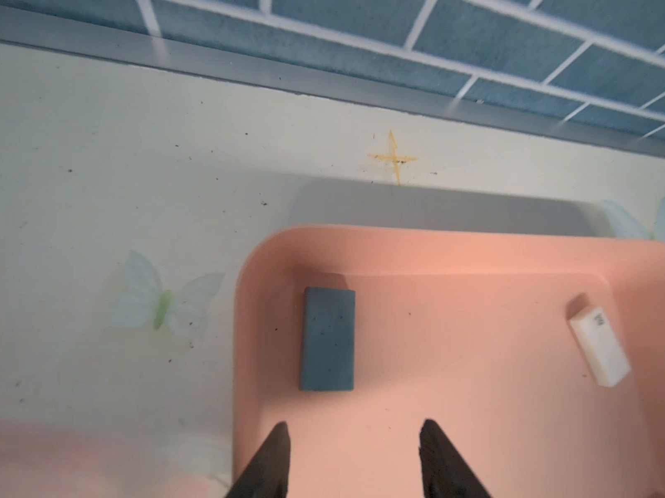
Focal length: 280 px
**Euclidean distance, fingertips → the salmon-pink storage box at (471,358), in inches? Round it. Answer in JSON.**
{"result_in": 4}

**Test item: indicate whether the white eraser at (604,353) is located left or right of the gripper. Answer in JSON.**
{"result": "right"}

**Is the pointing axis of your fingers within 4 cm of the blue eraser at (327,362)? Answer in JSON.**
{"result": true}

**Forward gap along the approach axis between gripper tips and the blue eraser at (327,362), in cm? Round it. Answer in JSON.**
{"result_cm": 4}

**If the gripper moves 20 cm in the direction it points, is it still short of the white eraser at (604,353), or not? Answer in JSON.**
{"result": false}

